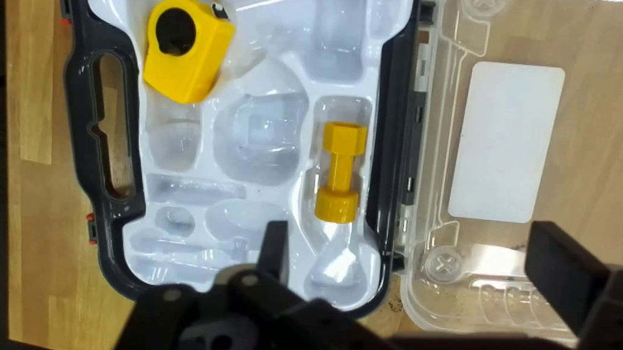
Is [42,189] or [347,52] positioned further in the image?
[42,189]

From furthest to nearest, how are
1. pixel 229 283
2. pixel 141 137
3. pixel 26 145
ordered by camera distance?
pixel 26 145 → pixel 141 137 → pixel 229 283

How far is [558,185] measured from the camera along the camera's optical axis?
325mm

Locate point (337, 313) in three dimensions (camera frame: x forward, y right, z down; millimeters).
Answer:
(94, 6, 30)

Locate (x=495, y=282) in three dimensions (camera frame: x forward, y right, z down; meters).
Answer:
(0.337, 0.144, 0.085)

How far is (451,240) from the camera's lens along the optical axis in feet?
1.105

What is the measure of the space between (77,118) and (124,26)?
0.078 meters

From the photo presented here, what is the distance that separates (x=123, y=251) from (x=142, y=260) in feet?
0.051

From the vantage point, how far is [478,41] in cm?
30.6

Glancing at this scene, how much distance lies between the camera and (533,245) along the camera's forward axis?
0.503ft

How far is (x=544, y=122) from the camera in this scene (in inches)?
12.41

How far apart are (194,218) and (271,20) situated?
147 mm

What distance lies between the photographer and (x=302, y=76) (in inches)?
11.12

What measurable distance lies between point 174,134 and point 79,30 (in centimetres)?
8.7

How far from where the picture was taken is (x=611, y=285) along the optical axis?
4.33 inches

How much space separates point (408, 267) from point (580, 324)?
190mm

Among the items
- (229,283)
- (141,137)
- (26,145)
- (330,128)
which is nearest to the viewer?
(229,283)

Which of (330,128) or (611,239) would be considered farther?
(611,239)

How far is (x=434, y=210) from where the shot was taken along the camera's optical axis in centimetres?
33.0

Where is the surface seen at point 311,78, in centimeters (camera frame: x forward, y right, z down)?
(28.1, 0.0, -6.1)

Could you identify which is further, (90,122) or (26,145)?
(26,145)

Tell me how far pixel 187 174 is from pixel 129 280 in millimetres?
104

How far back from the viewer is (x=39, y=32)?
338mm
